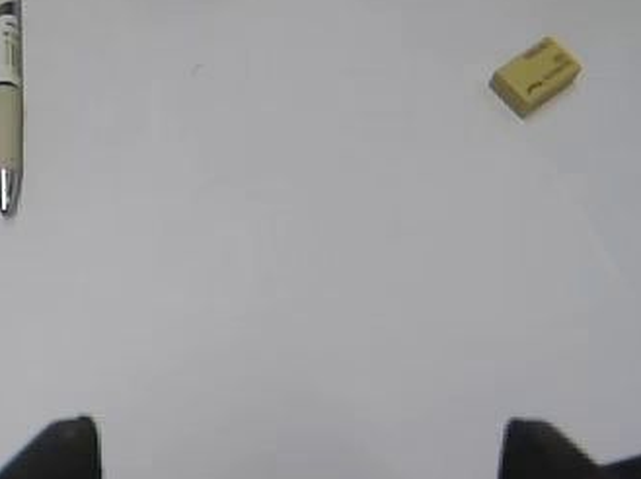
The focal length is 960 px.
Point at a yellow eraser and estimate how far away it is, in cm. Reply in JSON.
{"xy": [534, 76], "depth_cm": 40.3}
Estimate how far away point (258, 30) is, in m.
0.413
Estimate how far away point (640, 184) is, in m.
0.398
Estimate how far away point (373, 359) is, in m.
0.352
